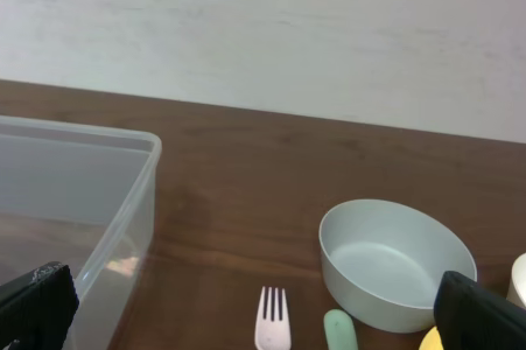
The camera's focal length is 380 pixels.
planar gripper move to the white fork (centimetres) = 1.6 right; 15.7 down
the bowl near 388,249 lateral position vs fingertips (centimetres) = 13.0 right
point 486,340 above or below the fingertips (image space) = below
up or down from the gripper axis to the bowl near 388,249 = down
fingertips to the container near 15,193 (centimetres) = 33.8
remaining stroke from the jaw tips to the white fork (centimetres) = 13.8
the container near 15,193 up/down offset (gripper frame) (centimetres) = 10.3 down
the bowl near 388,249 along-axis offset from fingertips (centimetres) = 22.0
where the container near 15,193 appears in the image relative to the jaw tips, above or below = above
